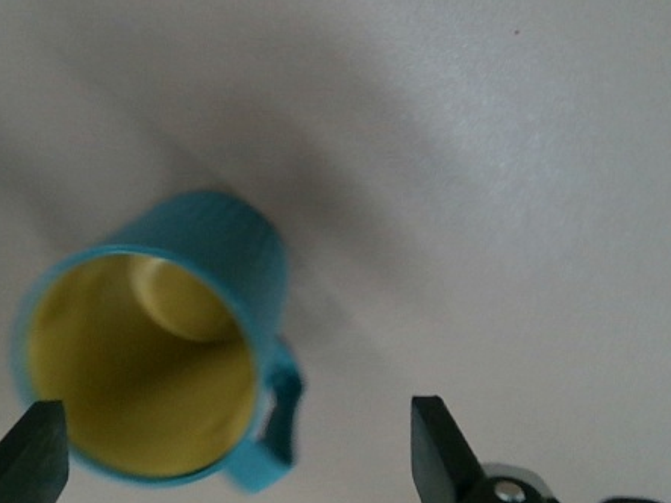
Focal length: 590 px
Is it false that the cup at x=147, y=329 sits left of the photo's centre?
(1) yes
(2) no
2
To keep the cup at x=147, y=329 from colliding with the handle at x=262, y=461, which sideways direction in the image should it not be moved, right or left?
(1) right
(2) left
1
